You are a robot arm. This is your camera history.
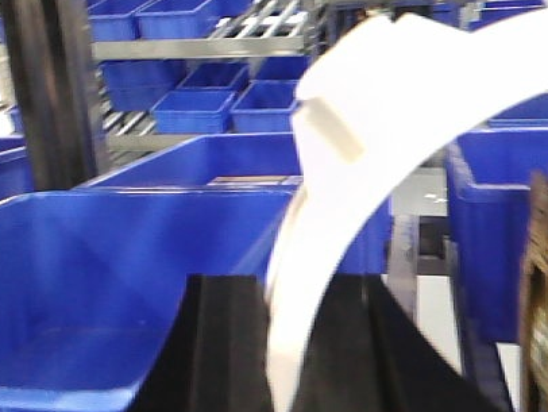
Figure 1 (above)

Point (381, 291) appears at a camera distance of four inches.
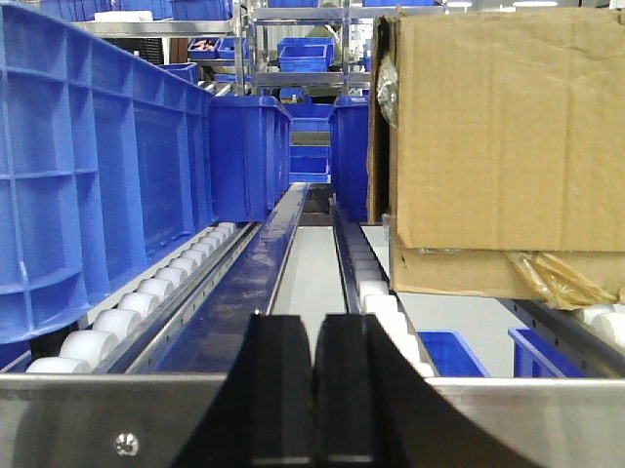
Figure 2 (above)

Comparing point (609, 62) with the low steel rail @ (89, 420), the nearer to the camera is the low steel rail @ (89, 420).
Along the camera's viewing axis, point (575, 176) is twelve inches out.
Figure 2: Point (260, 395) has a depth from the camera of three inches.
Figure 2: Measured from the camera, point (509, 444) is eight inches away.
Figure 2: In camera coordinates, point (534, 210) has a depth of twelve inches.
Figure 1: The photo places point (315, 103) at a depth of four inches.
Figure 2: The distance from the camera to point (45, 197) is ten inches.
